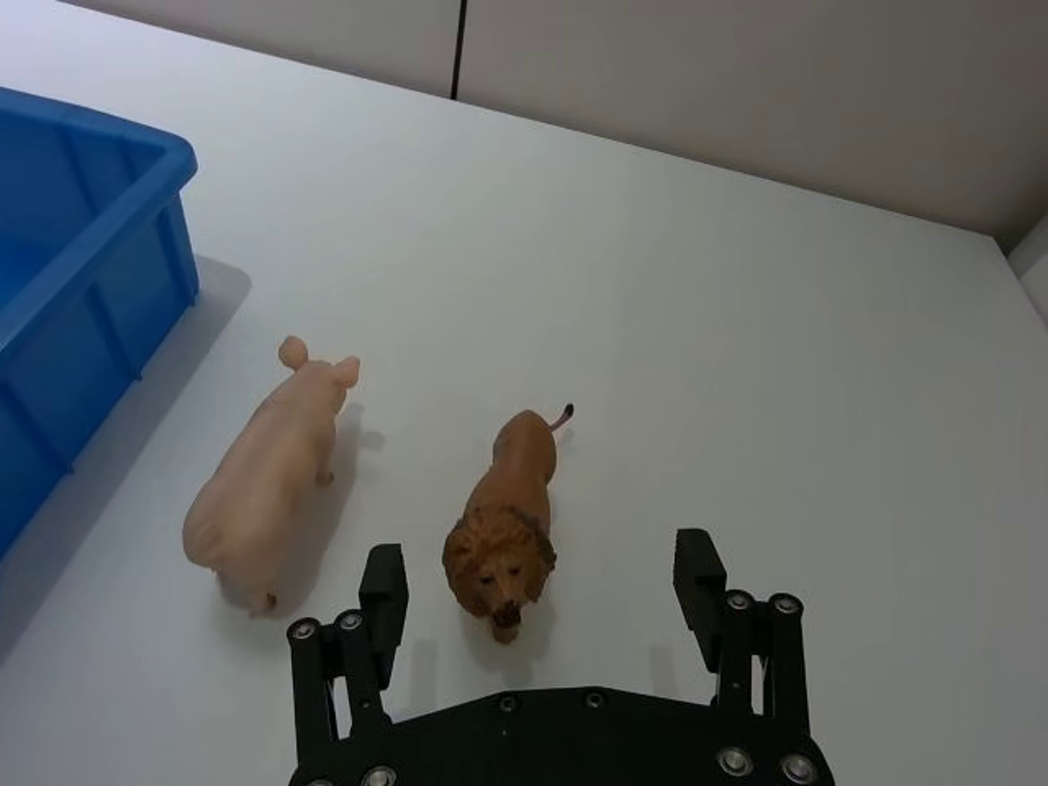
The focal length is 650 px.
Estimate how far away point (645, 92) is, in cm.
44.2
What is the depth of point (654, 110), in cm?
45.0
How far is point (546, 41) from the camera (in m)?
0.426
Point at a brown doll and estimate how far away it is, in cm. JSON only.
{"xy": [516, 488], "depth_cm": 20.2}
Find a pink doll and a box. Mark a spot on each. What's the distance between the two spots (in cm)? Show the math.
Pink doll: at (272, 469), depth ≈ 19.9 cm
Box: at (100, 166), depth ≈ 25.9 cm
Gap in the image plane ≈ 14.9 cm
Depth gap = 25.9 - 19.9 = 6.0 cm
Straight-line distance = sqrt(gap in the image plane^2 + depth gap^2) = sqrt(14.9^2 + 6.0^2) = 16.1 cm
